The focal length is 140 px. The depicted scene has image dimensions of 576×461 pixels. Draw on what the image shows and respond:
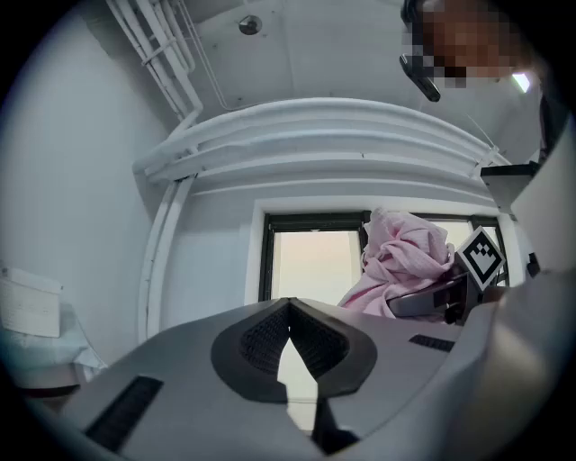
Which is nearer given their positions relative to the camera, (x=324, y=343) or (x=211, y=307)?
(x=324, y=343)

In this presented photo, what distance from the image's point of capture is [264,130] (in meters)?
0.71

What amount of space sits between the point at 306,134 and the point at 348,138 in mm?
272

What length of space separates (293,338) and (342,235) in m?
1.18

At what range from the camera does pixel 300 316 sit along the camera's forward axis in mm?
89

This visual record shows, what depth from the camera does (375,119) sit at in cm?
55.2

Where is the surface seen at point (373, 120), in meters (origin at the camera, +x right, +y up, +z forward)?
(0.474, 0.621, 0.560)

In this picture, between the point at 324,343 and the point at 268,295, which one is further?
the point at 268,295

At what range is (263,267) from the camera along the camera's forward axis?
1027mm

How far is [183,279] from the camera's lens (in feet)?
2.86

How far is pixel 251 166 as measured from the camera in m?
1.01

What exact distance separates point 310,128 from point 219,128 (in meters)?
0.54

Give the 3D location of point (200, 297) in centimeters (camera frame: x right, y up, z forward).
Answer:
(-62.4, -47.3, 80.9)

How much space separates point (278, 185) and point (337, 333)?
42.59 inches

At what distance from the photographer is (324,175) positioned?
3.393 feet

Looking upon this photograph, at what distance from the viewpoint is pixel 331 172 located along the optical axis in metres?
1.04
